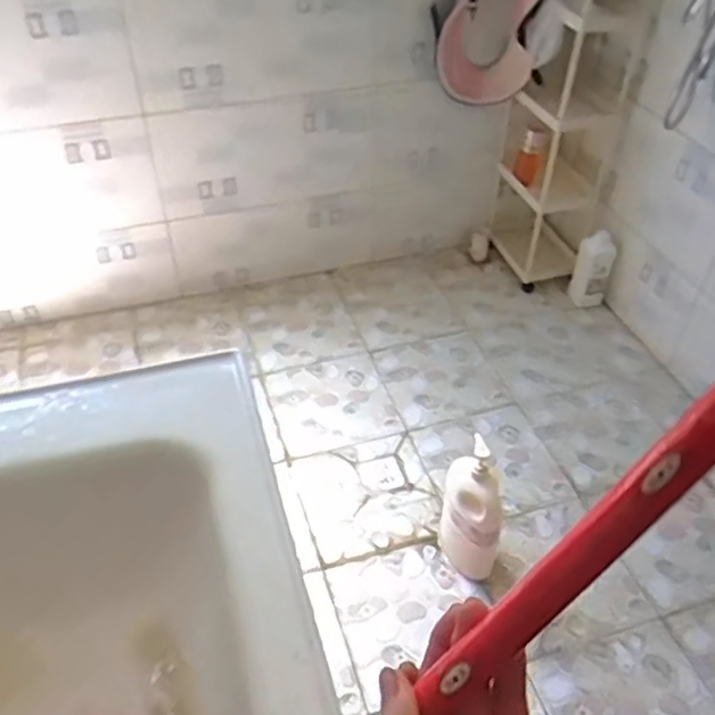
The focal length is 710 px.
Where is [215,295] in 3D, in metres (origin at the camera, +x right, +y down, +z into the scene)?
(-0.399, -0.175, 1.995)

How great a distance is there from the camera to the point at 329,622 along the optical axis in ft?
4.45

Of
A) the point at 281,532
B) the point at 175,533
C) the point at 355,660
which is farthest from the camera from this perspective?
the point at 355,660

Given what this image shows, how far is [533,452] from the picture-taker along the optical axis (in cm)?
164.6

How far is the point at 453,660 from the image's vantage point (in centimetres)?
31.1

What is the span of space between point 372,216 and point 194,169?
1.742 ft

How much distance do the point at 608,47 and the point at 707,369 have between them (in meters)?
0.82

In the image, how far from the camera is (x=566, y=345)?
1936 millimetres

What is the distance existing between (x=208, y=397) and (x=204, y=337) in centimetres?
122.7

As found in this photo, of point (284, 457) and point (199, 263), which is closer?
point (284, 457)

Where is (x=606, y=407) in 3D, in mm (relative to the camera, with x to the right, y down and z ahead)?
(617, 123, 1758)

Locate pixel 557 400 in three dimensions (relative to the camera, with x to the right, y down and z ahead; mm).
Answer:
(506, 108, 1796)

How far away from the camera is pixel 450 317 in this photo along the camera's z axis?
197.6 cm

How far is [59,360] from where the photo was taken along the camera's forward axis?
1.88 meters

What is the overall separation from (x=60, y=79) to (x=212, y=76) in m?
0.32

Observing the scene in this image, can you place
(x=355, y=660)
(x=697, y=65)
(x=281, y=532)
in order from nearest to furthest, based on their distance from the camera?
1. (x=281, y=532)
2. (x=355, y=660)
3. (x=697, y=65)

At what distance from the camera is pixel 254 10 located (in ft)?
4.98

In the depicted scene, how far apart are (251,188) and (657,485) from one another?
1.73 m

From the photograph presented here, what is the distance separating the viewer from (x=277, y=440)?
168.5 cm

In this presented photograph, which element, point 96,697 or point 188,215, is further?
point 188,215

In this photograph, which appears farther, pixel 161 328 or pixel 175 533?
pixel 161 328

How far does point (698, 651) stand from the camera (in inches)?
51.46

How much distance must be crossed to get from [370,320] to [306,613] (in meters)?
1.48
